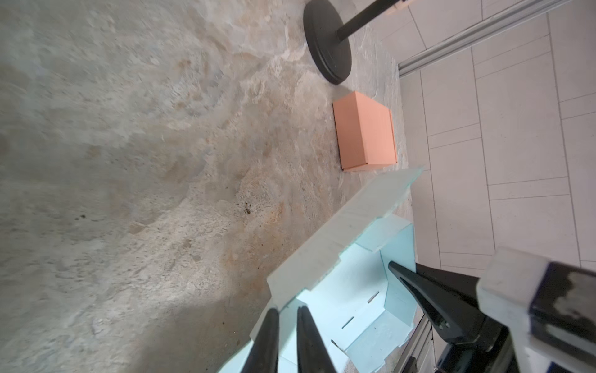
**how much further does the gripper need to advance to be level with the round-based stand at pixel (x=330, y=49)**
around 30.9cm

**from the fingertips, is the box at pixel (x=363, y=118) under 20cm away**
nope

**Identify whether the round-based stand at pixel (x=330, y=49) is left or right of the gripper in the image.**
right

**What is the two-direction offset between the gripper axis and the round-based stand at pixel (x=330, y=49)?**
right: 6.8cm and up: 13.4cm

